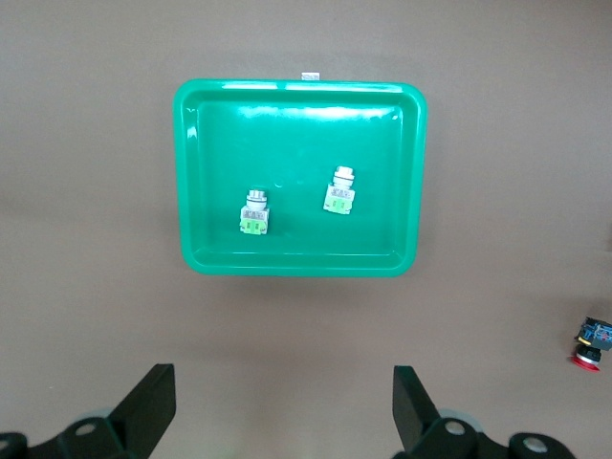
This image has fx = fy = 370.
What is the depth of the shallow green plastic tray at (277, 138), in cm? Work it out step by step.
True size: about 32.9 cm
Edges: (177, 177), (421, 179)
Size in the image = sqrt((421 - 177)^2 + (179 - 177)^2) = 244 px
Depth = focal length * true size / size in the image = 370 * 32.9 / 244 = 49.9 cm
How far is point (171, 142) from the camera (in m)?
0.517
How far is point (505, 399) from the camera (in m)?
0.615
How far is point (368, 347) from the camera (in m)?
0.590
